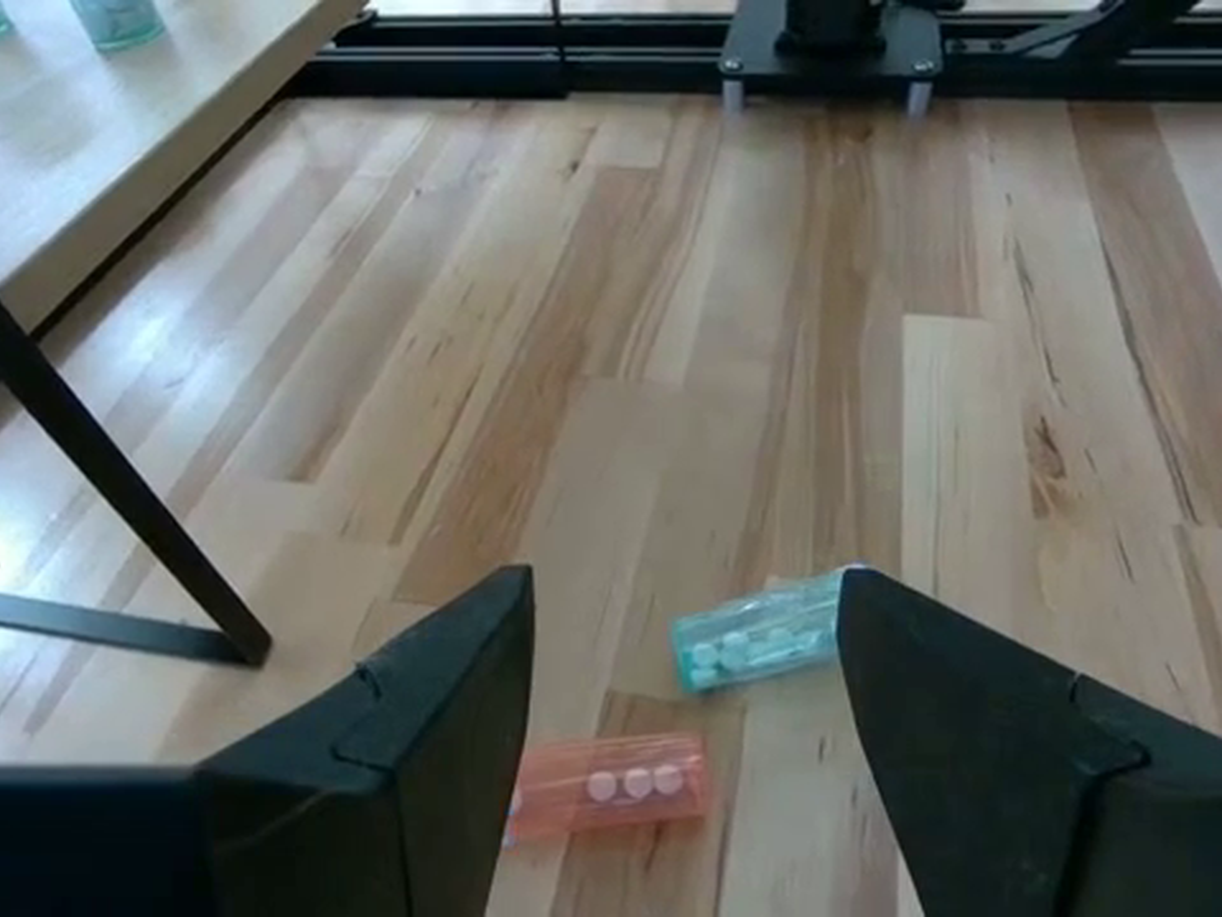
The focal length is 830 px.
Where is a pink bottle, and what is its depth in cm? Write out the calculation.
Location: (607, 780)
Edge pixels: (596, 740), (608, 826)
Apparent size = sqrt((608 - 596)**2 + (826 - 740)**2) = 87 px
Actual size ~ 2.4 cm
Depth = focal length * actual size / apparent size = 830 * 2.4 / 87 = 22.9 cm
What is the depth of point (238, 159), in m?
0.505
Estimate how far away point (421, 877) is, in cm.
6.2
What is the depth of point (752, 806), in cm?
22.7
